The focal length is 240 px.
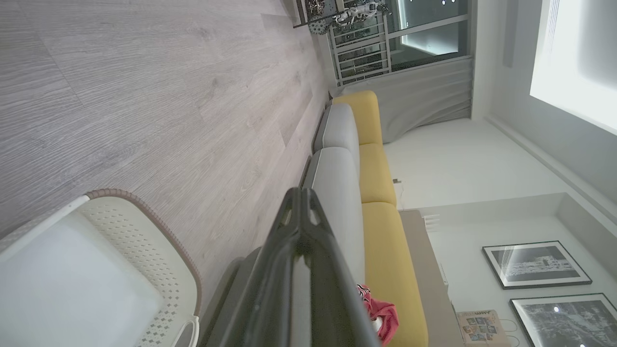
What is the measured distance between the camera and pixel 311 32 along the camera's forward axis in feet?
9.75

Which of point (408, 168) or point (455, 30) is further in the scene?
point (455, 30)

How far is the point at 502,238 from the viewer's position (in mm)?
2177

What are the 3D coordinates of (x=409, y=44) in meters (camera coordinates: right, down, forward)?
(1.642, -1.922, 3.688)

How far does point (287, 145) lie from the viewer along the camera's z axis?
1537 mm

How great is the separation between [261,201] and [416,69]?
11.618 feet

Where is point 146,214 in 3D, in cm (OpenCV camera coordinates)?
(-25.8, 7.9, 37.6)

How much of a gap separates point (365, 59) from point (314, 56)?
4.040ft

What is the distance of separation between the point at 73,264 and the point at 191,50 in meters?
0.68

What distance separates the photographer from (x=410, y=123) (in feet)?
12.32

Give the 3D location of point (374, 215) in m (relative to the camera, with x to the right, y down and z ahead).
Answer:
(0.576, 0.427, 2.001)

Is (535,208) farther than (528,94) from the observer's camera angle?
No

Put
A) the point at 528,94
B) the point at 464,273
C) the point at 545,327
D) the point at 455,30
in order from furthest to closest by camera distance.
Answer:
the point at 455,30 > the point at 528,94 > the point at 464,273 > the point at 545,327

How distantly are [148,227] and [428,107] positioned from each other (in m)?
4.08

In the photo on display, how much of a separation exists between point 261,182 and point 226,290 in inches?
18.85

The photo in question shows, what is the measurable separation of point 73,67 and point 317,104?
2.41 meters

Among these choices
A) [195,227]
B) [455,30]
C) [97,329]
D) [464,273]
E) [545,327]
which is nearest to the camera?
[97,329]

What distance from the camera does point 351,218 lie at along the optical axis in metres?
1.26

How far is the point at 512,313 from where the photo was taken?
5.360 ft

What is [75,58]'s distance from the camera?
0.43 metres

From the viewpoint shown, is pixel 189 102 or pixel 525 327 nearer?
pixel 189 102

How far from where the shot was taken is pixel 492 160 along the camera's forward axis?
276.6cm

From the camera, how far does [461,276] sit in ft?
6.46
